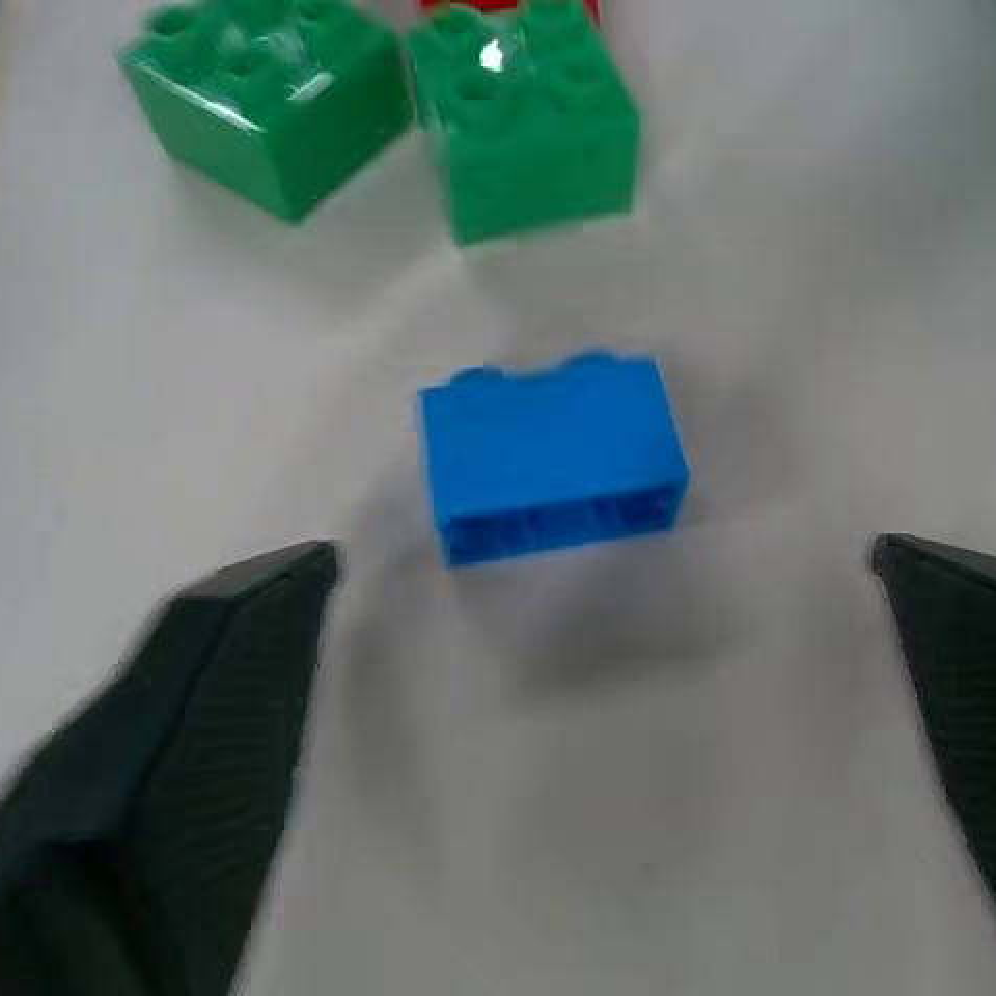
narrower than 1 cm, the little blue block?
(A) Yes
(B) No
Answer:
(B) No
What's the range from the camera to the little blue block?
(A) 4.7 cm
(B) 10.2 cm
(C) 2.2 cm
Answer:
(B) 10.2 cm
